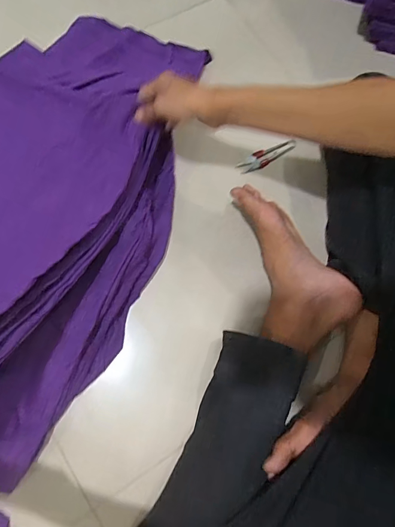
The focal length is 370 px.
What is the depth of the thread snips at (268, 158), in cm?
58.9
